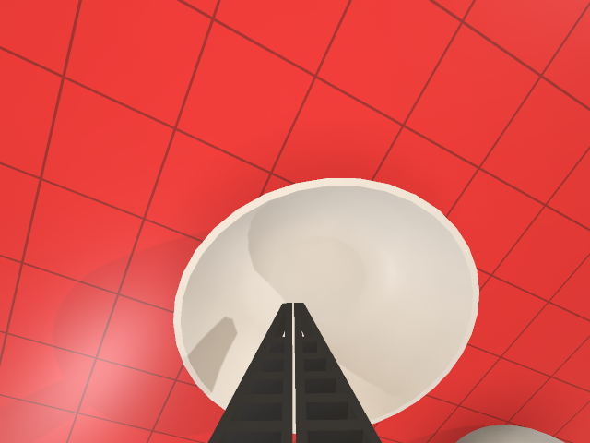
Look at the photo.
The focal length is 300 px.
### Compared with the jaws, is the bowl at pixel (348, 278) on the left or the right?
a. right
b. left
a

### Figure out the distance from the fingertips to the point at (285, 184).
a. 41 mm
b. 156 mm
c. 64 mm
d. 100 mm
c

### I need to point straight at the point at (60, 191). How much left/right, how much up/down?
a. right: 116 mm / down: 52 mm
b. left: 116 mm / up: 52 mm
c. right: 116 mm / up: 52 mm
d. left: 116 mm / down: 52 mm
b

### What is the remaining forward travel for the fingers to reach the bowl at pixel (348, 278)?
a. 16 mm
b. 33 mm
c. 69 mm
b

